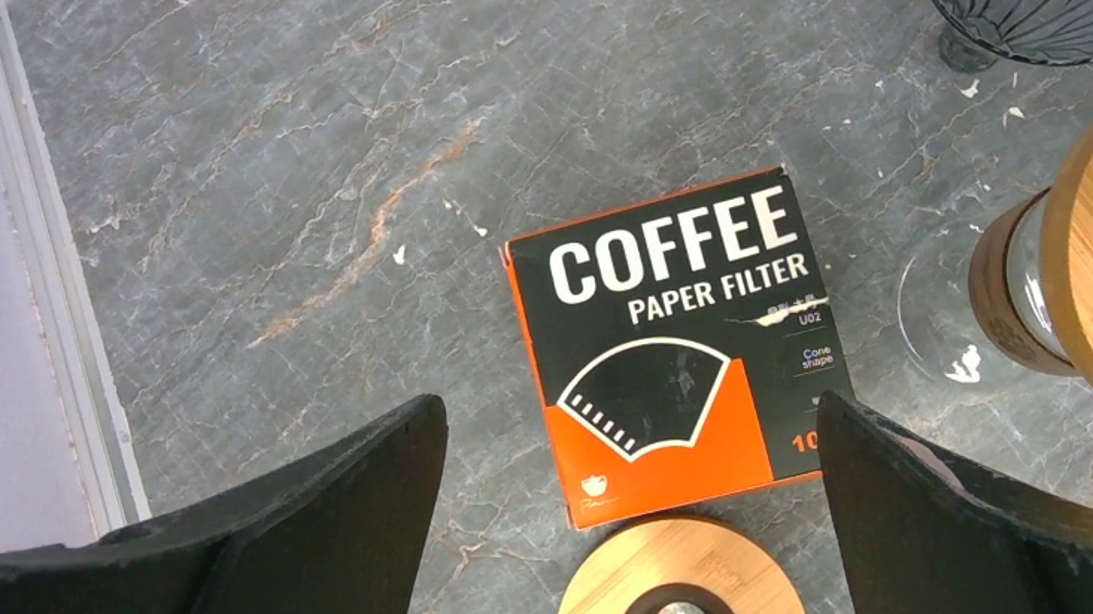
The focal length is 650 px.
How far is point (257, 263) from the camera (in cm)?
36.3
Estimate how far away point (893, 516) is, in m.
0.105
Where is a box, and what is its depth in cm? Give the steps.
Pixel: (680, 333)
Edges: (539, 387), (831, 312)
Size in pixels = sqrt((831 - 539)**2 + (387 - 312)**2) = 301 px
Physical size ~ 12.9 cm
Distance = focal length * physical size / size in pixels = 650 * 12.9 / 301 = 27.9 cm
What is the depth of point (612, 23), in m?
0.353
